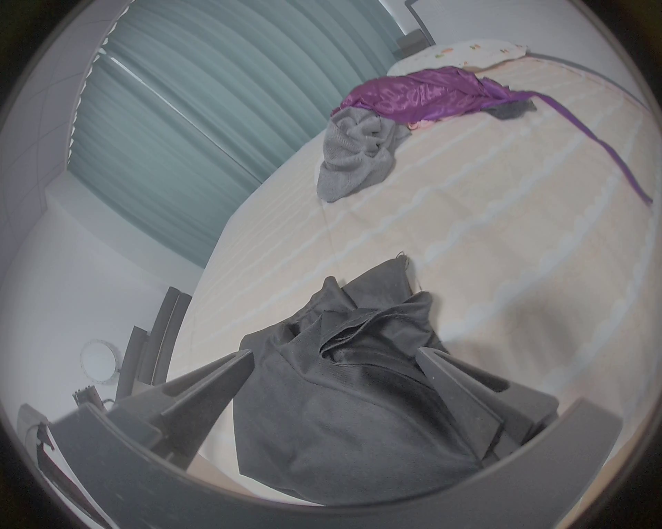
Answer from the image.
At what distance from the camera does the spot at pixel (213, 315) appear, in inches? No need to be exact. approximately 18 in
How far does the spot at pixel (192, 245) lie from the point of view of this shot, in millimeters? approximately 1924 mm
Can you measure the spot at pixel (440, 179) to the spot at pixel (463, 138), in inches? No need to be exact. approximately 4 in
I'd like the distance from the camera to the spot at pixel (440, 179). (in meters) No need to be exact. approximately 0.20 m
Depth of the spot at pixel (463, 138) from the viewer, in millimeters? approximately 208 mm
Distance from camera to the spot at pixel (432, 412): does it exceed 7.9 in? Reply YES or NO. NO
